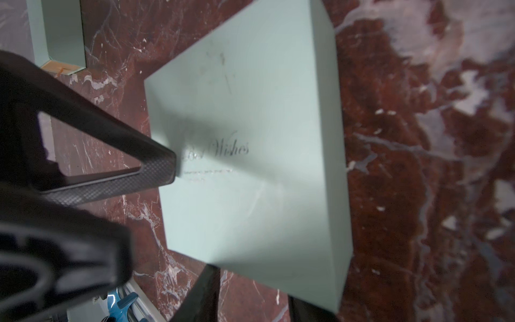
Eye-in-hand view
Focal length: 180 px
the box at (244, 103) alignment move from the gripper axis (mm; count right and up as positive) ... [-4, 76]
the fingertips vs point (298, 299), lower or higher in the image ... higher
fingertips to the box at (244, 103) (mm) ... 76
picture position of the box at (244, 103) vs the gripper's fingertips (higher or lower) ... higher
